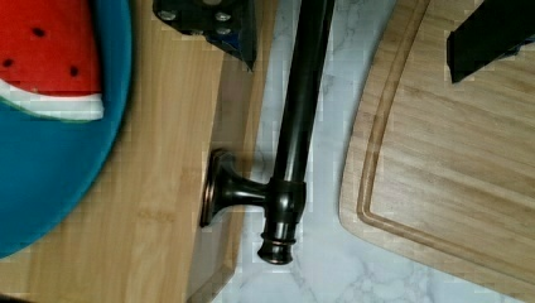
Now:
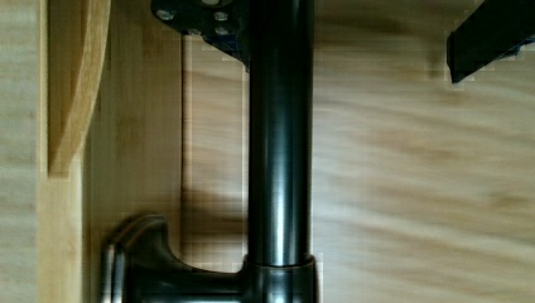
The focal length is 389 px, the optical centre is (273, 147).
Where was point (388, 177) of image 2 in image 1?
out of view
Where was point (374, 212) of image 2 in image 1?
out of view
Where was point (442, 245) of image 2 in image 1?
out of view
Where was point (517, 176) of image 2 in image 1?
out of view
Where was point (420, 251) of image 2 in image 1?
out of view
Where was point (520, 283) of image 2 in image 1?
out of view
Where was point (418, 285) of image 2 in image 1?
out of view
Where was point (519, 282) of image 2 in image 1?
out of view
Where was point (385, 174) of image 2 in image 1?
out of view
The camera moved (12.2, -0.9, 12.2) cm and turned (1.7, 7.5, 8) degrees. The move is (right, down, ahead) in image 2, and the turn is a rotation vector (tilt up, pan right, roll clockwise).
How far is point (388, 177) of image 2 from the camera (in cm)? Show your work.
Match in image 1: out of view, so can't triangulate
Depth by eye ~ 19.9 cm
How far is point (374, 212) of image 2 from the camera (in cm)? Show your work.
Match in image 1: out of view, so can't triangulate
Depth by eye ~ 20.0 cm
